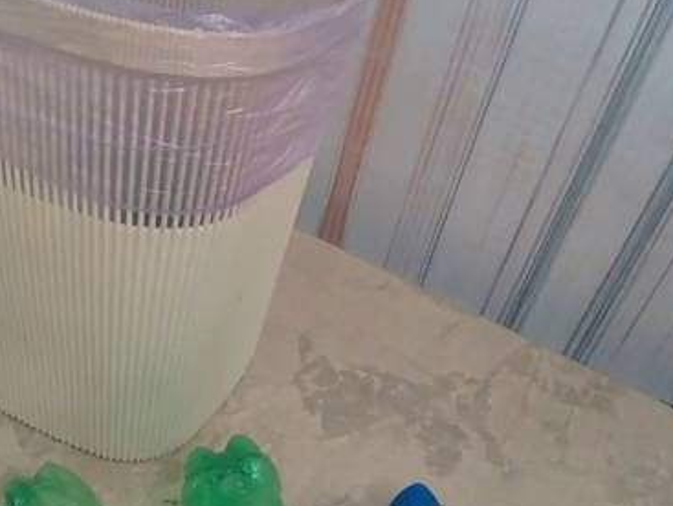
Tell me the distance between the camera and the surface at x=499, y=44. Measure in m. about 0.68 m
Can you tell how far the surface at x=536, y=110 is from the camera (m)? about 0.69 m
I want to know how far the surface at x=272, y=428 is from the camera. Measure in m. about 0.53 m
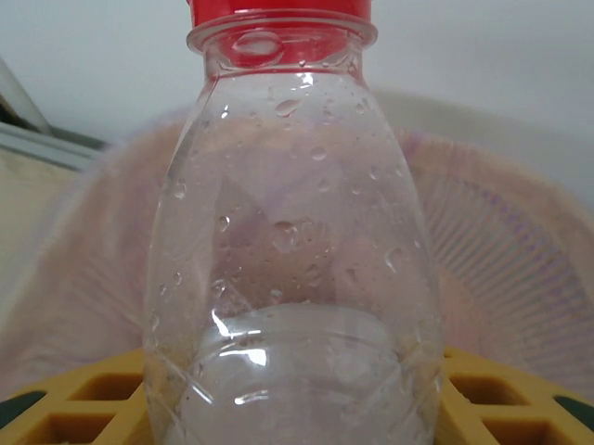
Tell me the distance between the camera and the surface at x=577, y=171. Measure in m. about 0.39 m
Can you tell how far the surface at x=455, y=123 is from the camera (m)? about 0.39 m
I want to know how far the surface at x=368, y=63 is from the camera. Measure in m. about 0.37 m
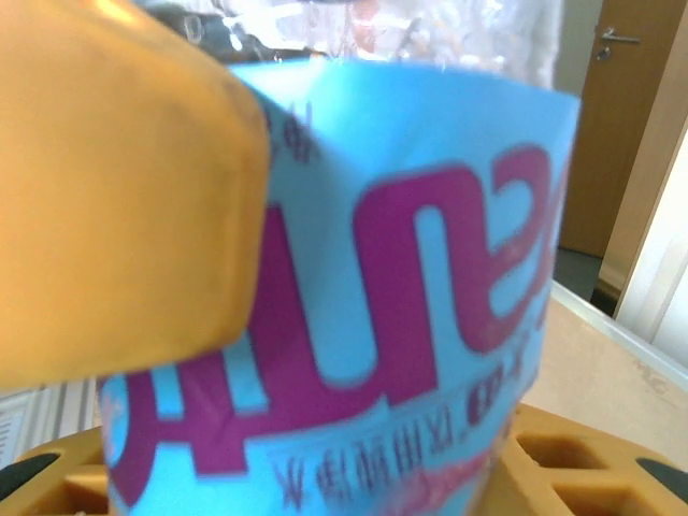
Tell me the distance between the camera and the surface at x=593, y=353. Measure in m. about 0.59 m
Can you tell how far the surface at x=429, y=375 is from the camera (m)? about 0.06 m
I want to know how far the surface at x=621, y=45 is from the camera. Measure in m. about 1.65 m
